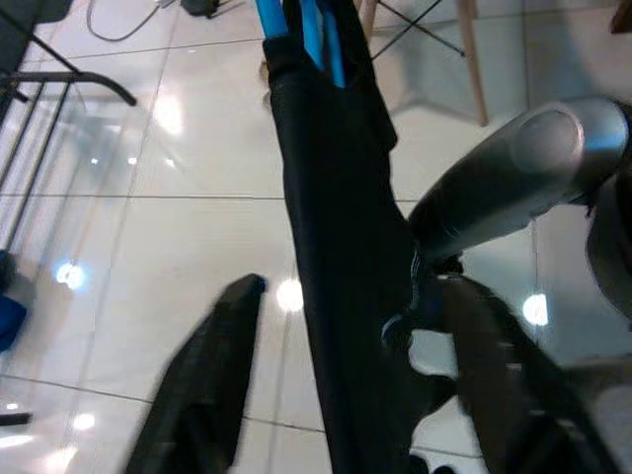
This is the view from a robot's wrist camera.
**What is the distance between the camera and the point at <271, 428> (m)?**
0.932 metres

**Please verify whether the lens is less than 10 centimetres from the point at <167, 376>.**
Yep

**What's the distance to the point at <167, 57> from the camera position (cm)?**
138.4 centimetres

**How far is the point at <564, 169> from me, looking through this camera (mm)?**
298 millimetres

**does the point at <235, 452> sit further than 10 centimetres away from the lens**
Nope

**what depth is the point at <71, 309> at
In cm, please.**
117.1 centimetres

